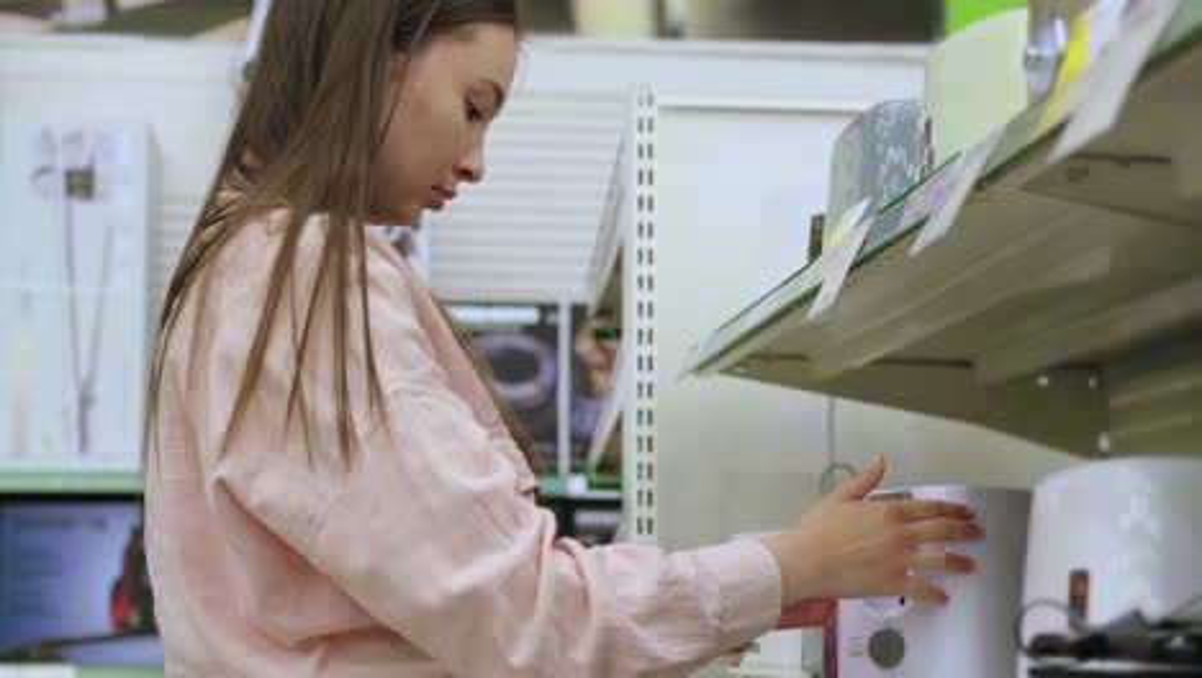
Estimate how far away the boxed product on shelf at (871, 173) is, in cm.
182.0
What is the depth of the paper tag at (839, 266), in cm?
137.0
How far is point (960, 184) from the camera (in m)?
1.09
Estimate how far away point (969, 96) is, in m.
1.53
